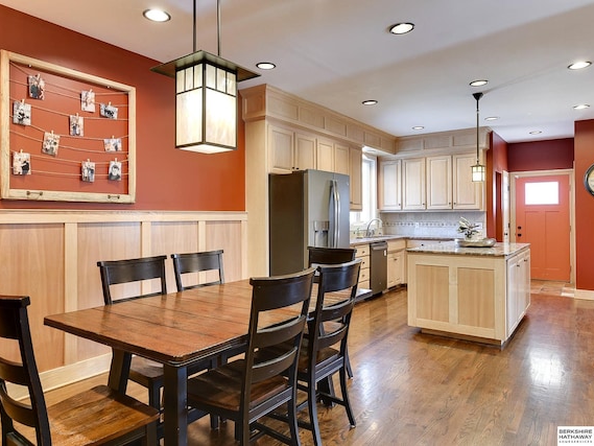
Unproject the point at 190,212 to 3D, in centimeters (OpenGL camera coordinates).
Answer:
(-101, 10, -382)

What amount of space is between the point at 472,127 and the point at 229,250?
4336 millimetres

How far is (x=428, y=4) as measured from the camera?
2630 mm

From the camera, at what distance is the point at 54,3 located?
8.52 feet

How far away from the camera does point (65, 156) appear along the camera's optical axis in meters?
2.95

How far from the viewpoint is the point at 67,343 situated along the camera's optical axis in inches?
118

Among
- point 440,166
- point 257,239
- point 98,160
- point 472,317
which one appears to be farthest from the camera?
point 440,166

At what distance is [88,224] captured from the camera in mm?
3071

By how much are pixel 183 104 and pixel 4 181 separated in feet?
5.19

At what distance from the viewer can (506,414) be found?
97.5 inches

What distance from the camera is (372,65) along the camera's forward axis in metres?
3.69

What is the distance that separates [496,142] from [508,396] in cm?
507

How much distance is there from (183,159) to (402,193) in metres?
4.37

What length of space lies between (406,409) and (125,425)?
176 centimetres

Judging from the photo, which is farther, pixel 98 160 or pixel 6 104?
pixel 98 160

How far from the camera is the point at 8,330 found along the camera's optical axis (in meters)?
1.28

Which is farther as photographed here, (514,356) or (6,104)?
(514,356)

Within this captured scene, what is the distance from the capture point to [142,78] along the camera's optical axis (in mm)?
3456

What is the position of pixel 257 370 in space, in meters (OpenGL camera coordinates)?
(-0.16, -0.60, -1.64)

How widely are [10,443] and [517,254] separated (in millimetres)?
4173

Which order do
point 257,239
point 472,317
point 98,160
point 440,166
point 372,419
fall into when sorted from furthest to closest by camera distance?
point 440,166, point 257,239, point 472,317, point 98,160, point 372,419

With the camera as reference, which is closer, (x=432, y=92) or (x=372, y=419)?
(x=372, y=419)

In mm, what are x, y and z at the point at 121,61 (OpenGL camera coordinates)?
(-1437, 1325, -3306)
